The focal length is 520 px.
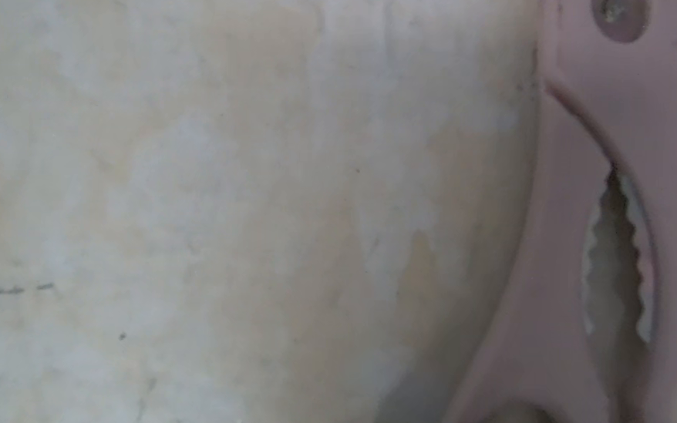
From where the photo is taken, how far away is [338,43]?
0.095 metres

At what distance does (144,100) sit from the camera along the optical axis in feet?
0.326

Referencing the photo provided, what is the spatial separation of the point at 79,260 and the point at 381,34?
67 mm

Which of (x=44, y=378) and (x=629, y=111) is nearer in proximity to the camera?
(x=629, y=111)

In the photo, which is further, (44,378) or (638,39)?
(44,378)

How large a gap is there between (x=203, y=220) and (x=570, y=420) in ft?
0.242

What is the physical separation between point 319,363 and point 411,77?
5.3cm

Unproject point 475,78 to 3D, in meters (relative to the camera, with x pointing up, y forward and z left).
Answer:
(0.023, 0.094, -0.026)

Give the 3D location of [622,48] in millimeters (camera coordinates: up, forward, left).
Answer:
(27, 83, -50)

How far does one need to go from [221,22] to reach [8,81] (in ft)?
0.128

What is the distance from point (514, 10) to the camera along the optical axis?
9.2 cm

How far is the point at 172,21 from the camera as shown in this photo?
0.098m

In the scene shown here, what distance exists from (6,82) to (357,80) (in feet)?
0.205

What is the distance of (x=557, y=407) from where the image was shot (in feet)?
0.287

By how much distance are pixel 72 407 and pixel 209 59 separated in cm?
6.4

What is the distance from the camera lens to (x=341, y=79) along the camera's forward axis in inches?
3.77

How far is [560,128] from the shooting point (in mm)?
85

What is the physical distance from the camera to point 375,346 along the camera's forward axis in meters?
0.098

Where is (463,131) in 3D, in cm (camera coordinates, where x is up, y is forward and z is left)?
(1.4, 9.4, -2.4)

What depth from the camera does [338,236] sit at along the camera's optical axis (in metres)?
0.098
